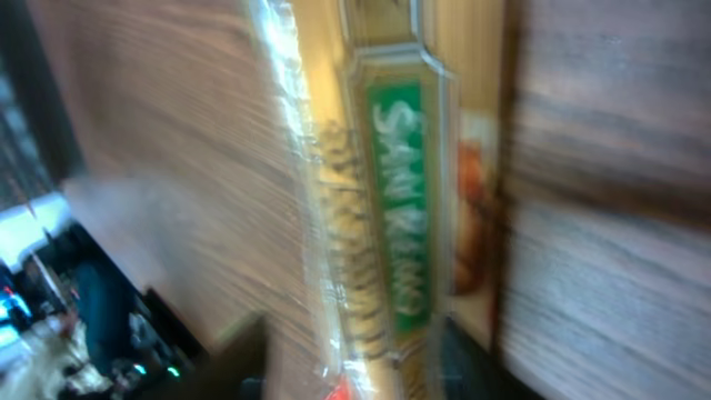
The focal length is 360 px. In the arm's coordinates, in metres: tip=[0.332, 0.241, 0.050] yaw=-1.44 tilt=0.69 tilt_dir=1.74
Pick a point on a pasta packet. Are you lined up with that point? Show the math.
Pasta packet: at (383, 222)
Where the gripper would land if lowered vertically: (362, 320)
Gap right in the image ~ -0.001 m
Gap up in the image ~ 0.025 m
Image right, in the arm's axes = (cos(yaw), sin(yaw)) = (cos(-1.44), sin(-1.44)) = (0.130, -0.991)
Image up, in the arm's axes = (-sin(yaw), cos(yaw)) = (0.991, 0.130)
Move = gap right * image right + gap up * image up = -0.001 * (0.130, -0.991) + 0.025 * (0.991, 0.130) = (0.025, 0.004) m
New position = tip + move = (0.332, 0.241) + (0.025, 0.004) = (0.357, 0.245) m
Length of the move = sqrt(0.025**2 + 0.004**2) = 0.025 m
Lined up (within 0.02 m)? 0.025 >= 0.02, so no
